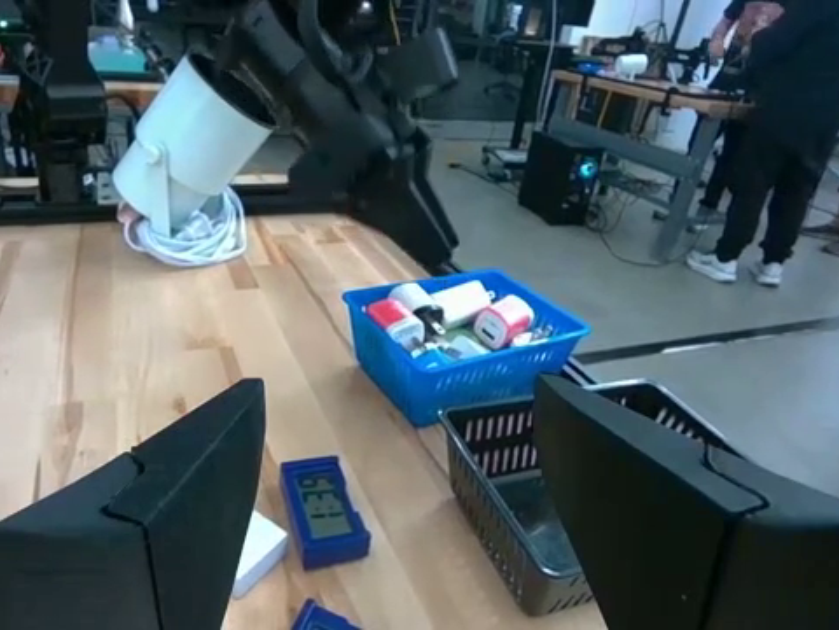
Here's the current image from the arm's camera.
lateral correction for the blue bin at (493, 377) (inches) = right: 3.1
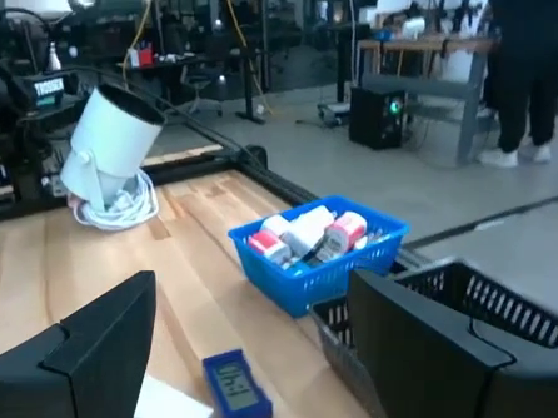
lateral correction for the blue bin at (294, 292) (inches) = right: 2.1
